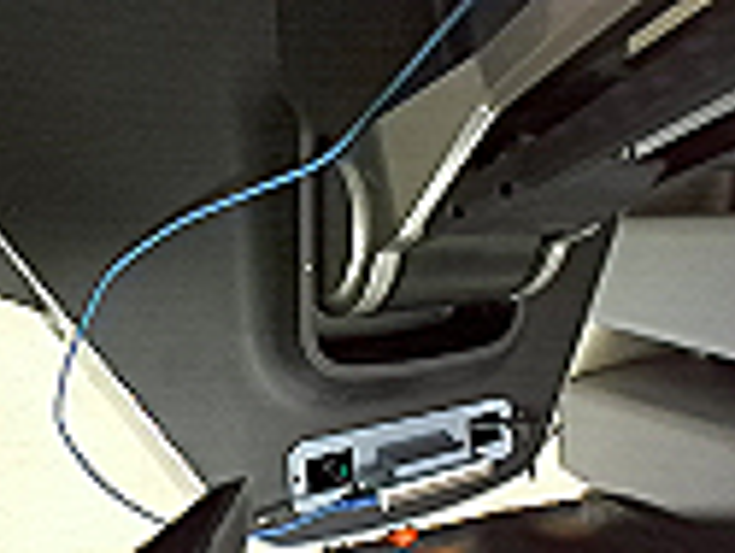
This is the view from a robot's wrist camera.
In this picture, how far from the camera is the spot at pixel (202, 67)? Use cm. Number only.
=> 35.4
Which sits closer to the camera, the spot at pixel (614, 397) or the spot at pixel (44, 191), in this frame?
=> spot at pixel (44, 191)
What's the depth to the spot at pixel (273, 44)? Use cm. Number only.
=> 37.8
